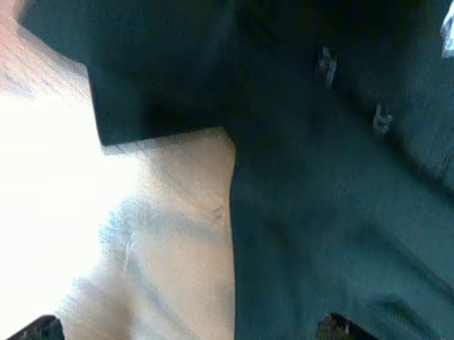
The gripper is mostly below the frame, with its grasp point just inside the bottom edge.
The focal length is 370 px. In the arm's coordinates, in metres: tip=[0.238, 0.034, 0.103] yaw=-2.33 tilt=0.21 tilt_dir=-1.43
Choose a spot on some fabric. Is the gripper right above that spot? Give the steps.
Fabric: pixel (390, 214)
Spot straight below the gripper: (162, 204)
Offset right in the image: about 0.138 m
Offset up in the image: about -0.009 m
Image right, in the arm's axes = (cos(yaw), sin(yaw)) = (cos(-2.33), sin(-2.33)) = (-0.688, -0.725)
Image up, in the arm's axes = (-sin(yaw), cos(yaw)) = (0.725, -0.688)
Move = offset right * image right + offset up * image up = 0.138 * (-0.688, -0.725) + (-0.009) * (0.725, -0.688) = (-0.101, -0.094) m
Goal = tip + move = (0.238, 0.034) + (-0.101, -0.094) = (0.137, -0.060) m
Distance to move = sqrt((-0.101)^2 + (-0.094)^2) = 0.138 m
Lined up (within 0.02 m)? 0.138 >= 0.02, so no
